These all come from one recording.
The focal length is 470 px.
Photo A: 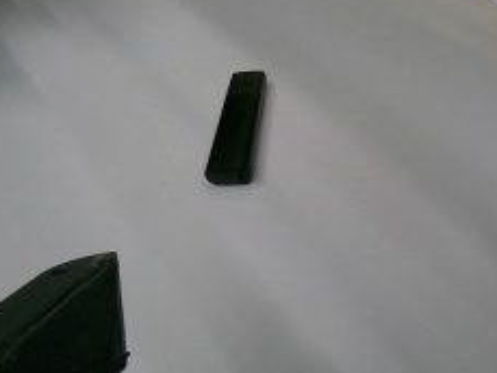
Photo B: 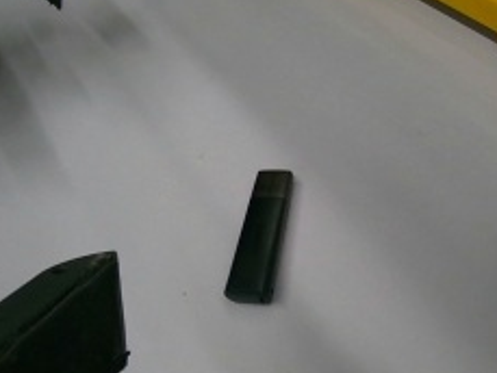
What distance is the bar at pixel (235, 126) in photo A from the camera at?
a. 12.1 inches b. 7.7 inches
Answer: b. 7.7 inches
